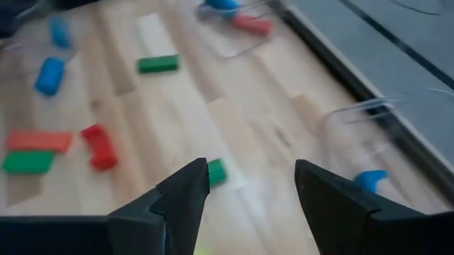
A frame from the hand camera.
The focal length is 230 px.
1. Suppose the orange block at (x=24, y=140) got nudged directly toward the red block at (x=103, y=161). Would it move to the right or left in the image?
right
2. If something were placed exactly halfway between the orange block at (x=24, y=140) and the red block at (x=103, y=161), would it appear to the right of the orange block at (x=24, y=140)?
yes
